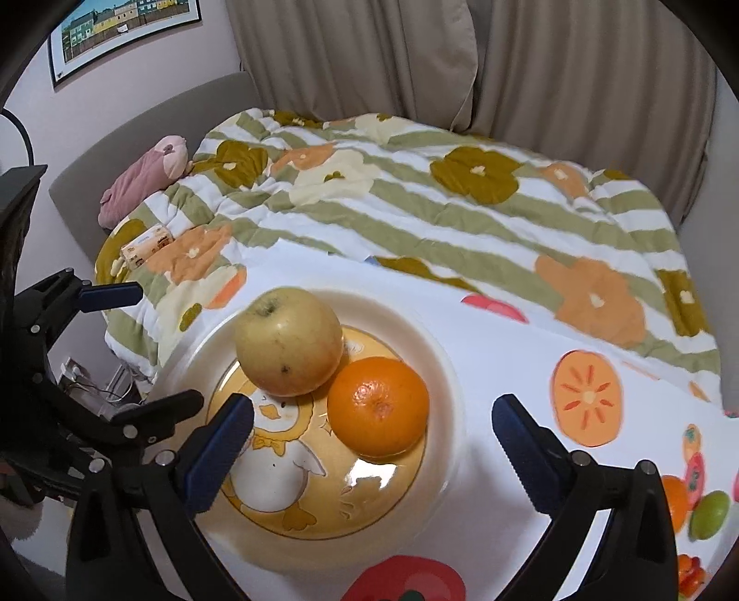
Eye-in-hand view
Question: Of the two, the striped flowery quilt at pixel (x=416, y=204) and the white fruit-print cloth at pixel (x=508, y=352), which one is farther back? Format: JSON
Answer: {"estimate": "striped flowery quilt"}

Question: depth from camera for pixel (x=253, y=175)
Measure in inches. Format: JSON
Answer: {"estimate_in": 30.4}

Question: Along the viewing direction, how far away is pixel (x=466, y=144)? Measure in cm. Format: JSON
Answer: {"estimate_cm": 72.2}

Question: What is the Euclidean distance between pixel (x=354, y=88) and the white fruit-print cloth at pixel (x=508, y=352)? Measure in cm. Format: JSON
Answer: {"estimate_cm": 124.5}

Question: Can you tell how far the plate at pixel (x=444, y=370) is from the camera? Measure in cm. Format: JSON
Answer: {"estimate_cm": 16.4}

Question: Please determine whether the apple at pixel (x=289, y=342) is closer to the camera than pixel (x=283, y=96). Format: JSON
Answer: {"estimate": true}

